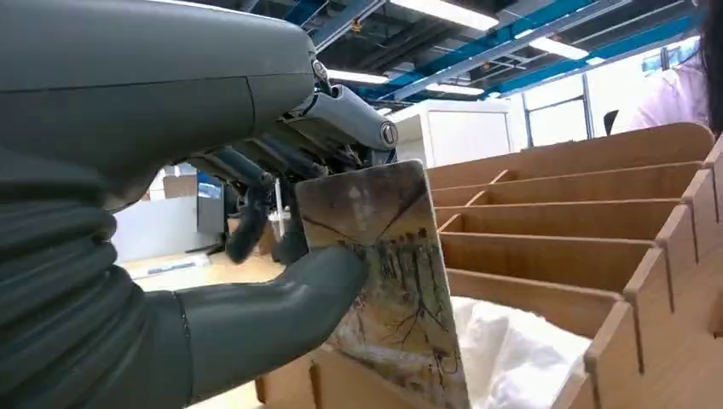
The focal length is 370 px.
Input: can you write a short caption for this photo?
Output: a dark robotic hand holds up a picture card beside a wooden rack in a bright indoor space.
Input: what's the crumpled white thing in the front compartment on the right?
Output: it looks like a soft white plastic bag or packet.
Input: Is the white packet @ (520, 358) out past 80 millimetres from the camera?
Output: yep
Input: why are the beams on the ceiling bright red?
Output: they're not red, they're blue.
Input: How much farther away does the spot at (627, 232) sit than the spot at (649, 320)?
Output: Roughly 34 millimetres farther from the camera.
